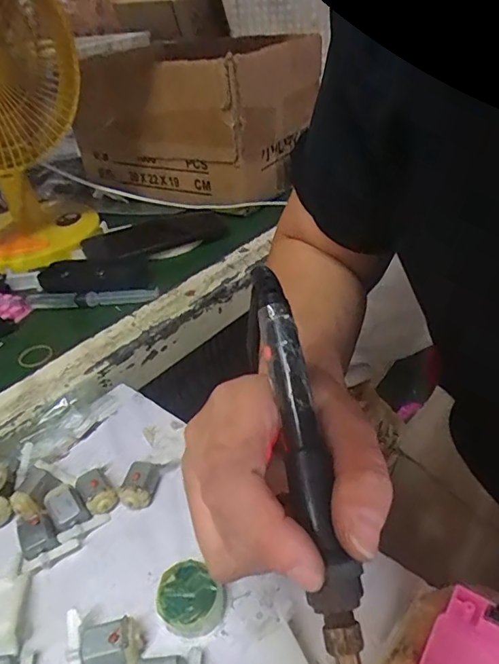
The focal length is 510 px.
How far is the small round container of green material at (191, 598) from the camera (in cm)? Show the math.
Endpoints: (190, 559), (190, 638)
Real size ≈ 4.1 cm
Apparent size = 638 − 559 = 79 px
Depth = focal length × real size / apparent size = 510 × 4.1 / 79 = 26.5 cm
